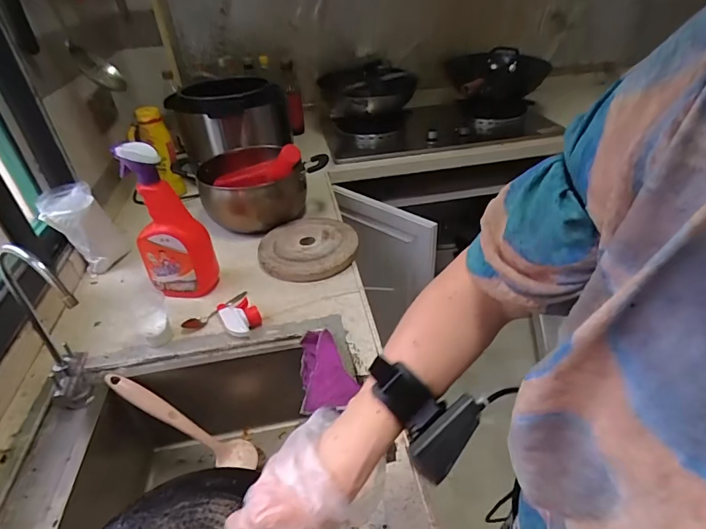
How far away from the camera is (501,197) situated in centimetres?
34.6

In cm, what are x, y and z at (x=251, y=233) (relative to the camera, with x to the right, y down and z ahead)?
(-24.1, -7.4, 102.2)

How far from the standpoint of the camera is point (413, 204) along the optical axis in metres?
1.54

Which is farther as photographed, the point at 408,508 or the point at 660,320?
the point at 408,508

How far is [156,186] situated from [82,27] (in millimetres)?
854

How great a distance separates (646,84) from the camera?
0.23m

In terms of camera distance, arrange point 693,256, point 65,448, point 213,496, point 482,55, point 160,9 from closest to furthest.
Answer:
point 693,256 < point 213,496 < point 65,448 < point 160,9 < point 482,55

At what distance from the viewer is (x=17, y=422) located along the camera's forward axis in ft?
1.97

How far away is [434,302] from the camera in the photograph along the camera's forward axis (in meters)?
0.37

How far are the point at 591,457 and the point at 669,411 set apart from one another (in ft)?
0.27

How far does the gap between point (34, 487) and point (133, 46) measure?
1.34 metres

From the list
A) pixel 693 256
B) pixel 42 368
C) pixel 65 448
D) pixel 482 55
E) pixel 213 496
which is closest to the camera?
pixel 693 256

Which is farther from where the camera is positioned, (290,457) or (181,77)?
(181,77)

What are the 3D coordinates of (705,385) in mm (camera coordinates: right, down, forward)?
(162, 56, 197)

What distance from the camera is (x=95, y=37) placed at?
126.8 centimetres

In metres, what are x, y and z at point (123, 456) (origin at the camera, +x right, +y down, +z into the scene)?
(-0.398, 0.334, 0.744)

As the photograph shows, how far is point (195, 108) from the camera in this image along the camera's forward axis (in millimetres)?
1131

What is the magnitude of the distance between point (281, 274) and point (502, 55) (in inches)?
59.22

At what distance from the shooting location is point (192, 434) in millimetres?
687

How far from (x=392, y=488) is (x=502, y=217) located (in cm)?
34.2

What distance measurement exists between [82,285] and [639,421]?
3.141ft

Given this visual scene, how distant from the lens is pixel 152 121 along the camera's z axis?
1.11 meters
